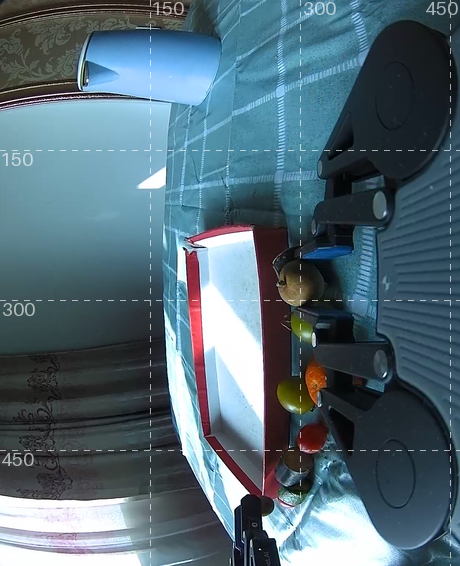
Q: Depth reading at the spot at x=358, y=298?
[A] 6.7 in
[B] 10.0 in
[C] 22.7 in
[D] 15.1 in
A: A
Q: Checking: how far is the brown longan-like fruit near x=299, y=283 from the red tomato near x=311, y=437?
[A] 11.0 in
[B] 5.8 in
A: B
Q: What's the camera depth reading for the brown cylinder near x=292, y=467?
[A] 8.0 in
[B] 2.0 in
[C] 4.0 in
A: A
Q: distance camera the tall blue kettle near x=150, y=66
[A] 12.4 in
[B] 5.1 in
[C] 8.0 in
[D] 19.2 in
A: A
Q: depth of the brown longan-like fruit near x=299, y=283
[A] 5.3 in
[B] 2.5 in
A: A
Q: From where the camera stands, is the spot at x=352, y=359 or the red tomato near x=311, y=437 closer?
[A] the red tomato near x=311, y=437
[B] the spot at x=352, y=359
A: B
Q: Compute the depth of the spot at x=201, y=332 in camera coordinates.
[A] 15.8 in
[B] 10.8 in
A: A
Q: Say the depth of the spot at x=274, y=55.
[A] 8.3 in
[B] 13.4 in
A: A
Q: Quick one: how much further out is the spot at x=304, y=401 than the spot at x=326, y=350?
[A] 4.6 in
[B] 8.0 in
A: A
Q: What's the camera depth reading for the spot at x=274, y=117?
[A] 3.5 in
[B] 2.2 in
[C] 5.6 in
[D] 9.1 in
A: D
